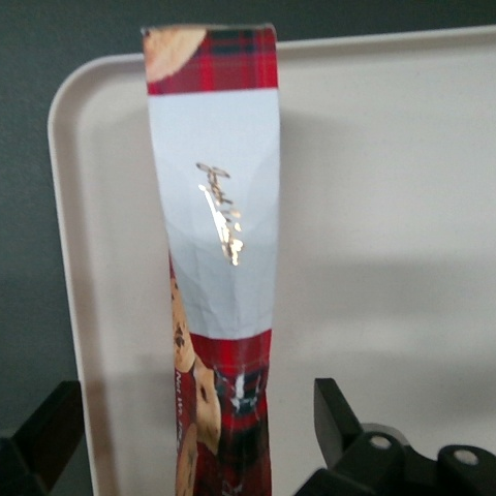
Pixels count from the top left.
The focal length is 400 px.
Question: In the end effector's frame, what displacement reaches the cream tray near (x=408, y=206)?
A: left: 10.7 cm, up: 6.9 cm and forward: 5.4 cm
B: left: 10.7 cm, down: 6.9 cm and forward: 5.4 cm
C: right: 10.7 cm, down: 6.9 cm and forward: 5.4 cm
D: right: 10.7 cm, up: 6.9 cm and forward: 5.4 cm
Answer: D

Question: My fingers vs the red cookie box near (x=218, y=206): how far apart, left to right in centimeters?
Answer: right: 1.0 cm

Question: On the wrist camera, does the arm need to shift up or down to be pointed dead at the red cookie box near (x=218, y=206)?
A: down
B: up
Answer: B

